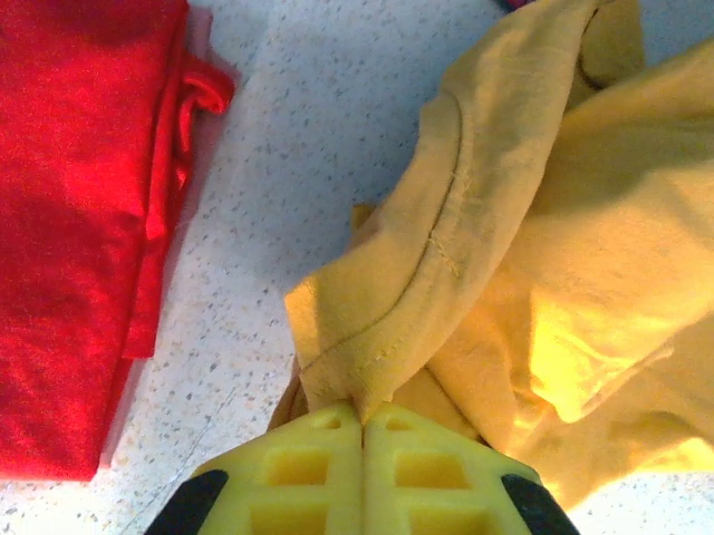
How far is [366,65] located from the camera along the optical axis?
10.70 inches

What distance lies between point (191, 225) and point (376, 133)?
12.4cm

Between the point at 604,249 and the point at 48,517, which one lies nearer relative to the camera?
the point at 604,249

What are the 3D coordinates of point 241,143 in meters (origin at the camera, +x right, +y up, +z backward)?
(-0.065, 0.070, -0.244)

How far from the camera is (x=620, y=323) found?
17.9 centimetres

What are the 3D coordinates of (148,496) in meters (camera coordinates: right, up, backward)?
(-0.106, -0.117, -0.218)

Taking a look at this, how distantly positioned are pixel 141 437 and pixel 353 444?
193 millimetres

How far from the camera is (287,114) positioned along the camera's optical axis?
0.25 metres

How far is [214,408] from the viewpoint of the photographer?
0.758 ft

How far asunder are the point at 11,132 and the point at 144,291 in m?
0.08

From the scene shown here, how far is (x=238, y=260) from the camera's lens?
240 millimetres

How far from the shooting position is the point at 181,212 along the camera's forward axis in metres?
0.23

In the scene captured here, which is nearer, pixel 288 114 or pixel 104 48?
pixel 104 48

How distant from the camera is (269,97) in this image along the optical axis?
0.25m

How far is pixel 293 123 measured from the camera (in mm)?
255

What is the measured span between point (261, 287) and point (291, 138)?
88mm
